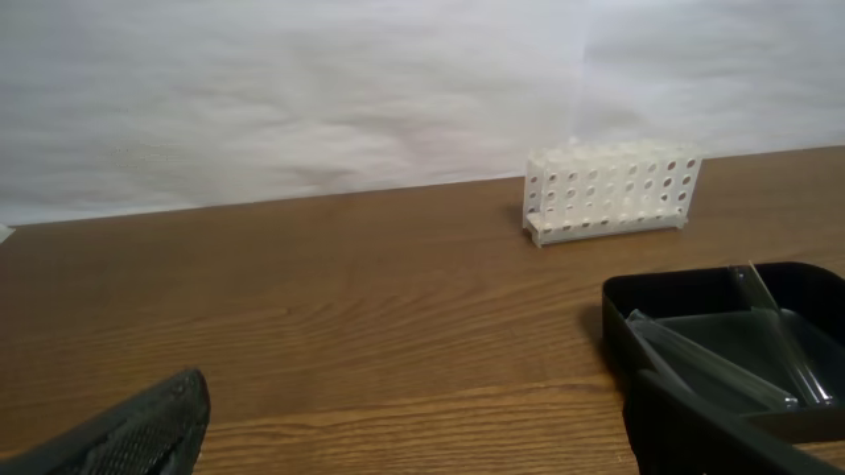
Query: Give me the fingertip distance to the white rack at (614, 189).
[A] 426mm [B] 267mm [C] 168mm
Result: [A] 426mm
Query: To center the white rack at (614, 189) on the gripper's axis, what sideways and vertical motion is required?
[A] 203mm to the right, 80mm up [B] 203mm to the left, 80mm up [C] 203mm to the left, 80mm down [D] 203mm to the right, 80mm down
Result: [D] 203mm to the right, 80mm down
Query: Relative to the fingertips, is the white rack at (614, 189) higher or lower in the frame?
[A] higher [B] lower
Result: [A] higher
